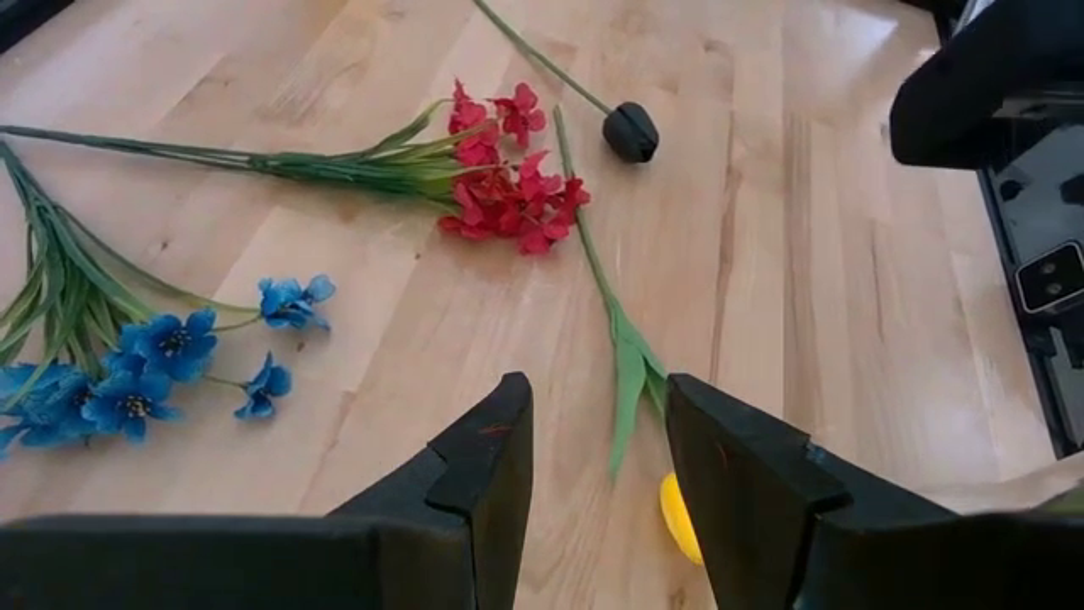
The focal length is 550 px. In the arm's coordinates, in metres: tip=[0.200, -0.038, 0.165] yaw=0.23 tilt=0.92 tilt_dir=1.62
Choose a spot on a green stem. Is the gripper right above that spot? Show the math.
Green stem: pixel (520, 43)
Going straight down, the gripper lands at: (485, 545)
Gap right in the image ≈ 0.007 m
Gap up in the image ≈ 0.392 m
Image right, in the arm's axes = (cos(yaw), sin(yaw)) = (cos(0.23), sin(0.23)) = (0.974, 0.228)
Image up, in the arm's axes = (-sin(yaw), cos(yaw)) = (-0.228, 0.974)
Move = gap right * image right + gap up * image up = 0.007 * (0.974, 0.228) + 0.392 * (-0.228, 0.974) = (-0.083, 0.383) m
Goal = tip + move = (0.200, -0.038) + (-0.083, 0.383) = (0.117, 0.345) m
Length of the move = sqrt((-0.083)^2 + 0.383^2) = 0.392 m
Lined up (within 0.02 m)? 0.392 >= 0.02, so no
